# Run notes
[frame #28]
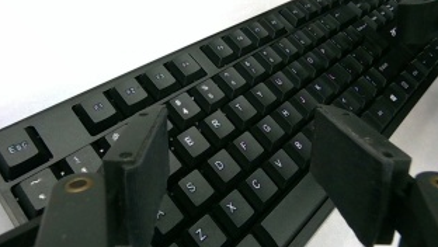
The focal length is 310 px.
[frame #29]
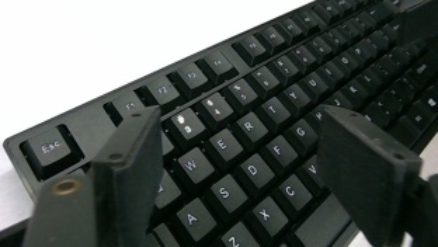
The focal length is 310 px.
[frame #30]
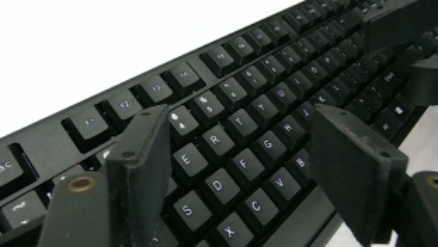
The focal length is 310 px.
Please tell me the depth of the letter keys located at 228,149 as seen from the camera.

approx. 0.156 m

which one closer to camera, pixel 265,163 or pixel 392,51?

pixel 265,163

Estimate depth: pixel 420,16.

approx. 0.152 m

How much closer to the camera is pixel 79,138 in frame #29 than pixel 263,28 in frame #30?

0.078 m

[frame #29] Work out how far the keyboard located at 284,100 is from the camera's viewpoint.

approx. 0.177 m

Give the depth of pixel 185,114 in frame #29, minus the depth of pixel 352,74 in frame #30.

-0.067 m

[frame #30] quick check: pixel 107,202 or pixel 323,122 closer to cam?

pixel 107,202

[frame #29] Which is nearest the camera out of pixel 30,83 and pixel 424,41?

pixel 30,83

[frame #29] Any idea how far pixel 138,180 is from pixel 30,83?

approx. 0.123 m

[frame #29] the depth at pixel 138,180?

approx. 0.073 m

